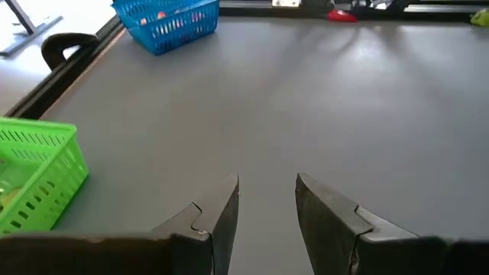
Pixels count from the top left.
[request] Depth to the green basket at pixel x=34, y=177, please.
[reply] about 0.182 meters
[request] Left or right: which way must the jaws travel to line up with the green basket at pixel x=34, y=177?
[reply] left
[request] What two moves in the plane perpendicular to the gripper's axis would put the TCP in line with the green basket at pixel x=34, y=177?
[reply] left: 0.168 meters, then down: 0.033 meters
